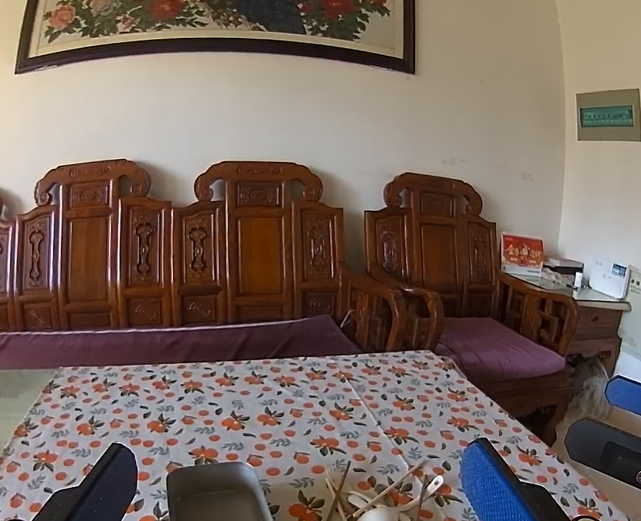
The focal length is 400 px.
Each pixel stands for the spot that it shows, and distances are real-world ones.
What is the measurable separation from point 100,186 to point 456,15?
1.911 meters

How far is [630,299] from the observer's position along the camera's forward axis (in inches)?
62.58

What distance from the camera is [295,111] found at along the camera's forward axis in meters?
1.674

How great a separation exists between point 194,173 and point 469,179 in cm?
130.9

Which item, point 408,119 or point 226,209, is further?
point 408,119

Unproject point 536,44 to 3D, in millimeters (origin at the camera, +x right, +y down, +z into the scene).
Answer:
(1274, -1344, 1894)

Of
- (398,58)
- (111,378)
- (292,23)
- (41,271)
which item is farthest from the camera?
(398,58)

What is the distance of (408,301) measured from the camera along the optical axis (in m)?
1.343

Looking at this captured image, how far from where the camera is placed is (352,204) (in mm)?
1797

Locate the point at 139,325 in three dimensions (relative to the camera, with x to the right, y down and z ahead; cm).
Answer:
(-72.5, 24.2, 147.8)

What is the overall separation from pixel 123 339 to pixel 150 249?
0.389m

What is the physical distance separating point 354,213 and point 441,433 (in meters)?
1.243

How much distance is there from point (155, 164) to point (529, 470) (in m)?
1.641

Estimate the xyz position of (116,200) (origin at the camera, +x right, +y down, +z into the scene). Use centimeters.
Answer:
(-81.9, -27.4, 148.1)

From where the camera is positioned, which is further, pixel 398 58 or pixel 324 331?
pixel 398 58

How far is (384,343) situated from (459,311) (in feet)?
2.435

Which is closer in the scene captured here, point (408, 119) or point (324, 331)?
point (324, 331)

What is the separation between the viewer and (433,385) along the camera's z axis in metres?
0.881

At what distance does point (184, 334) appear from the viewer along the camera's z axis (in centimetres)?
139.6

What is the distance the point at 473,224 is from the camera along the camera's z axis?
6.173 feet

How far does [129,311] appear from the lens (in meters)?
1.469

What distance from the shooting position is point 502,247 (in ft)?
6.320

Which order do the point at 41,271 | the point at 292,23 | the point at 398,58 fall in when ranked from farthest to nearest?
1. the point at 398,58
2. the point at 292,23
3. the point at 41,271
